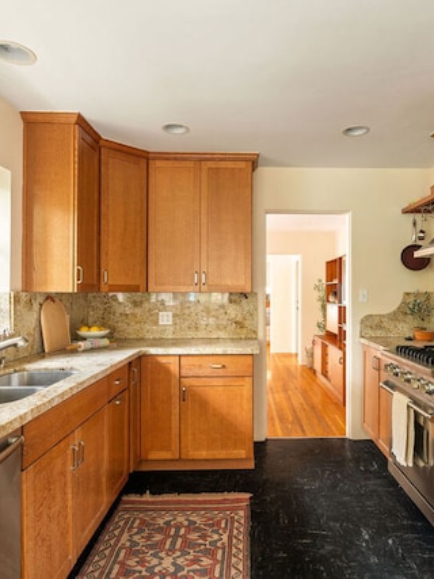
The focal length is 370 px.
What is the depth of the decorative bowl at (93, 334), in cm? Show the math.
Endpoints: (77, 334), (110, 333)
Real span ~ 25.7 cm
Apparent span = sqrt((110 - 77)**2 + (334 - 333)**2) = 33 px
Depth = focal length * real span / apparent span = 370 * 25.7 / 33 = 288.2 cm
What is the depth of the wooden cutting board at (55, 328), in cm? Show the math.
Endpoints: (51, 296), (56, 352)
Real span ~ 39.0 cm
Apparent span = sqrt((56 - 51)**2 + (352 - 296)**2) = 56 px
Depth = focal length * real span / apparent span = 370 * 39.0 / 56 = 257.7 cm
